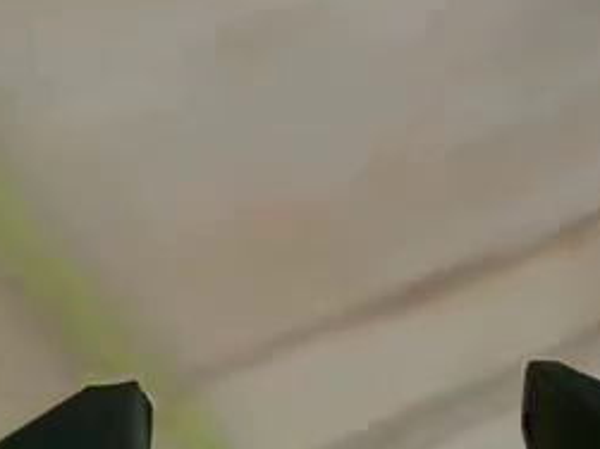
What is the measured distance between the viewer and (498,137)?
0.318 meters

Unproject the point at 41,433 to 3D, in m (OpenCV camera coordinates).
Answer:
(-0.028, 0.023, 0.081)

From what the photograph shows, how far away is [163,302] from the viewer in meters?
0.262

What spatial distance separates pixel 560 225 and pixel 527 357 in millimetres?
58

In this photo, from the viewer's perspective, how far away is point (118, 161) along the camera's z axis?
0.254m

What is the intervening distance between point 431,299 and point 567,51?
0.120 m

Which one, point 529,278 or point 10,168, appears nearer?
point 10,168

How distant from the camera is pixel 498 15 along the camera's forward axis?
1.032 ft

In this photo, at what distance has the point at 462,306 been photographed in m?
0.316

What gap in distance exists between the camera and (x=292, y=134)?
28.0 cm

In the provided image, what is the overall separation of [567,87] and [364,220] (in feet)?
0.362

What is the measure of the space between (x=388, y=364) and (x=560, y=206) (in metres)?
0.103

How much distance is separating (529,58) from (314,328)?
0.466 ft

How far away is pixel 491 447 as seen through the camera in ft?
1.072

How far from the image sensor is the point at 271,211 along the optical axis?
0.912 ft

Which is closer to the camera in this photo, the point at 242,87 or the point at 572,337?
the point at 242,87

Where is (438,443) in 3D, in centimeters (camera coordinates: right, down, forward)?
(5.6, 8.9, 31.5)

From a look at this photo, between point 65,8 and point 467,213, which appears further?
point 467,213

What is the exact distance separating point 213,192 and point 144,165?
0.085ft

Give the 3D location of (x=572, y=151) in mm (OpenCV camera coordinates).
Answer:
(115, -30, 335)

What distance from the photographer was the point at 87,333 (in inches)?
9.89
